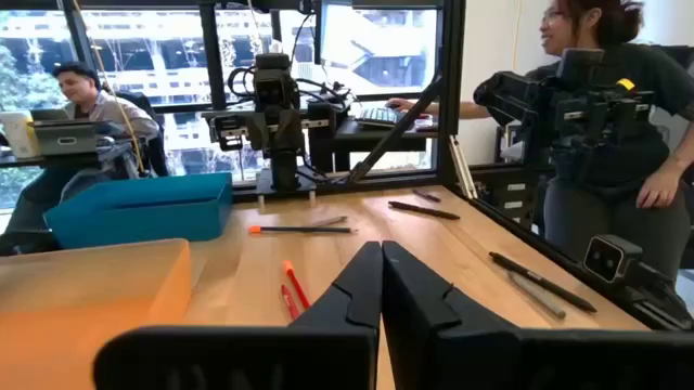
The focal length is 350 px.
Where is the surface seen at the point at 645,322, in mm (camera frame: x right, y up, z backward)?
(303, -127, -356)

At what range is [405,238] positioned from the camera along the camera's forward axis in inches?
21.76

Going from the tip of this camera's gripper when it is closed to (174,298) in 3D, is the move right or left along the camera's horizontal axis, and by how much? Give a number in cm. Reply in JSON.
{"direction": "left", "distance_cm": 18.8}

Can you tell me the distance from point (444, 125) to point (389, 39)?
8.921 feet

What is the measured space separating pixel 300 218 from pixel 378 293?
1.907 feet

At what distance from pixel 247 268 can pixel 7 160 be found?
2053mm

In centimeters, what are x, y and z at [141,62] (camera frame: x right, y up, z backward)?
(-161.6, 106.0, -269.5)

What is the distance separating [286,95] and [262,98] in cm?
3.9

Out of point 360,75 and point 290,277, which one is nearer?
point 290,277

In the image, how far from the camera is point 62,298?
41.4 cm

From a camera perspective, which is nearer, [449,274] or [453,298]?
[453,298]

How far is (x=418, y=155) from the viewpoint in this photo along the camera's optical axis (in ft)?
3.45

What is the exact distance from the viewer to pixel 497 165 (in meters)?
0.87

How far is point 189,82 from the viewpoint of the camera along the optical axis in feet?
9.29

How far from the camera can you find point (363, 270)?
8.2 centimetres

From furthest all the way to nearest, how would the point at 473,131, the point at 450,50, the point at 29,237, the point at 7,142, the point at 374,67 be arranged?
1. the point at 473,131
2. the point at 374,67
3. the point at 7,142
4. the point at 450,50
5. the point at 29,237

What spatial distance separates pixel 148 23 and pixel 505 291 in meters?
3.16

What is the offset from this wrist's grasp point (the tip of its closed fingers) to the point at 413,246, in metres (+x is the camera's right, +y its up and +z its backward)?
(0.085, -0.052, -0.418)

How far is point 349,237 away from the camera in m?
0.56

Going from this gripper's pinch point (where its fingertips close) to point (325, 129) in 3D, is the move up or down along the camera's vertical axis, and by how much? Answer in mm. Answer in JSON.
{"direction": "up", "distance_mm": 134}

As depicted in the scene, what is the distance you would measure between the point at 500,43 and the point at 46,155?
3015 millimetres

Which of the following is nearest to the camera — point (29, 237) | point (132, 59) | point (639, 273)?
point (639, 273)

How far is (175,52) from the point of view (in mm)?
2734

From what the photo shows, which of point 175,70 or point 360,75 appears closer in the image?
point 175,70

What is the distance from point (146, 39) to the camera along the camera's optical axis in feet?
8.74

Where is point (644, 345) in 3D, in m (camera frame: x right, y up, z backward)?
(0.029, -0.014, -0.034)

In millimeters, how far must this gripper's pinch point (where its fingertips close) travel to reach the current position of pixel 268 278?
376
